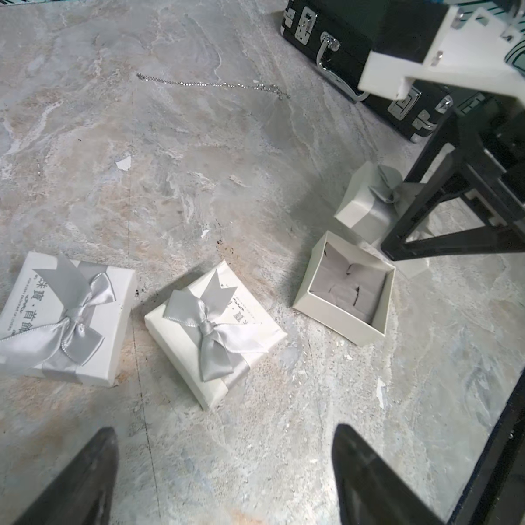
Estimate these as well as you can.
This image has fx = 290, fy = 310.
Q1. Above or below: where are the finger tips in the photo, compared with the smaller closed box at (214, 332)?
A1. The finger tips appear below the smaller closed box at (214, 332) in the photo.

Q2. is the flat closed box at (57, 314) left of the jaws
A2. yes

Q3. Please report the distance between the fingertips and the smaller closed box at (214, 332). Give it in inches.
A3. About 4.2 in from the smaller closed box at (214, 332).

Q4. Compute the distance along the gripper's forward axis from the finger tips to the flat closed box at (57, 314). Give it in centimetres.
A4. 9.4 cm or so.

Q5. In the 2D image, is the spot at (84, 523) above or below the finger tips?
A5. The spot at (84, 523) appears below the finger tips in the 2D image.

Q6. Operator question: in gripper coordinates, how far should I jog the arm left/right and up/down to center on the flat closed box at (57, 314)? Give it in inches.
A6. To center the flat closed box at (57, 314) on the tool axis, the gripper moves 4.2 in to the left and 0.9 in down.

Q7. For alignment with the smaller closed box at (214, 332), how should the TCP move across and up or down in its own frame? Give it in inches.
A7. To center the smaller closed box at (214, 332) on the tool axis, the gripper moves 0.3 in to the left and 1.5 in down.

